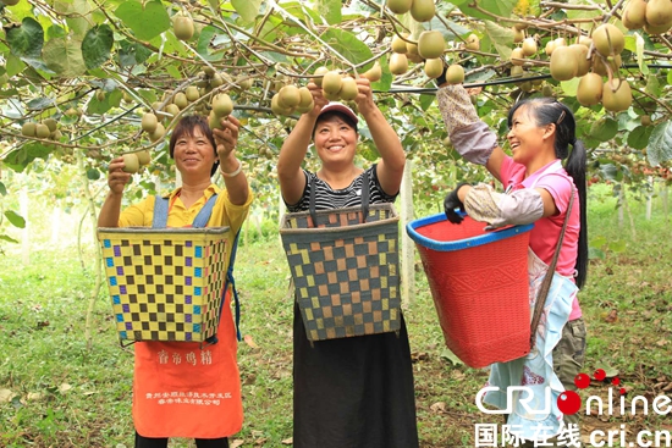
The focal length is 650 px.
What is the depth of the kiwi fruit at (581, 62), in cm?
112.4
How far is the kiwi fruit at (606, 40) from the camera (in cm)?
100.8
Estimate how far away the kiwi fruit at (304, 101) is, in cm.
136.8
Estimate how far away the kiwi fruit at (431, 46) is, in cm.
119.7
